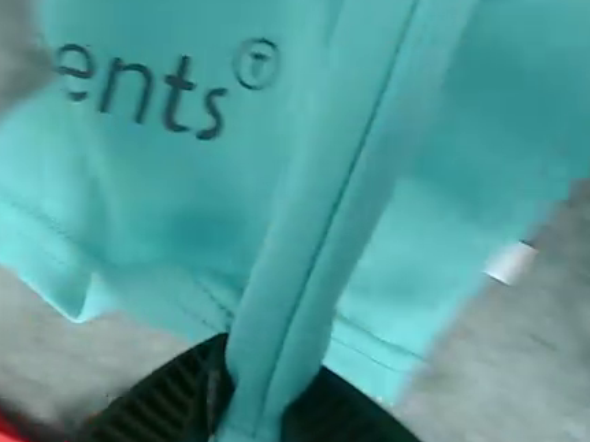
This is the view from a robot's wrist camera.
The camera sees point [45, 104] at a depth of 170 mm.
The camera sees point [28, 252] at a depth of 176 mm.
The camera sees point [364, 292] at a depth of 181 mm.
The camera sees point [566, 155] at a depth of 174 mm.
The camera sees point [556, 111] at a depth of 166 mm.
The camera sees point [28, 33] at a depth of 172 mm.
